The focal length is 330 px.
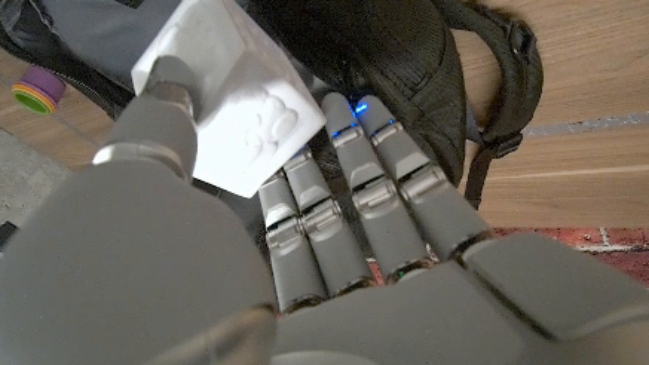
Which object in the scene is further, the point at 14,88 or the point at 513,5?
the point at 14,88

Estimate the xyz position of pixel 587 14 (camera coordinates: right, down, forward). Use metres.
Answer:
(0.233, -0.137, 0.315)

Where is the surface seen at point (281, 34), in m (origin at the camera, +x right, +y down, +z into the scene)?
(-0.030, -0.091, 0.228)

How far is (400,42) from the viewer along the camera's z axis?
0.239m

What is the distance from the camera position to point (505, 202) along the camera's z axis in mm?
576

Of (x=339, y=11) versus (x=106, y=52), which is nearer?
(x=339, y=11)

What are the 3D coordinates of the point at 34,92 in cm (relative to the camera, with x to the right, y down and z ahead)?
(-44.5, -12.6, 49.9)

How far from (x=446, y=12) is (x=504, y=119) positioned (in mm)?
125

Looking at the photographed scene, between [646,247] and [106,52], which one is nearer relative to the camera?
[106,52]

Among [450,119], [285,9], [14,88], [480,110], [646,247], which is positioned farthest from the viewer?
[646,247]

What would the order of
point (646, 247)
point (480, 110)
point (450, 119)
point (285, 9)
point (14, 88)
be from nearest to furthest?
point (285, 9) → point (450, 119) → point (480, 110) → point (14, 88) → point (646, 247)

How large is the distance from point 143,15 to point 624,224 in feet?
2.457

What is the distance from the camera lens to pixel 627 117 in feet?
1.300

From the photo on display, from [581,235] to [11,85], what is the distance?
40.85 inches

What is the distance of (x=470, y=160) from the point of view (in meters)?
0.507

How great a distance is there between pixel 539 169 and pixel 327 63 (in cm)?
39.9

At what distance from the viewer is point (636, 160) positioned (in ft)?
1.465

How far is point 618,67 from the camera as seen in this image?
350mm

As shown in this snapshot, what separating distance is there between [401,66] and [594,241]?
0.562 m

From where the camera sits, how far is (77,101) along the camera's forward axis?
0.571m

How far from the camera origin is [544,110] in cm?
40.9

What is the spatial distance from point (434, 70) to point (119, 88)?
360 mm

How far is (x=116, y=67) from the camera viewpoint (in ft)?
1.249
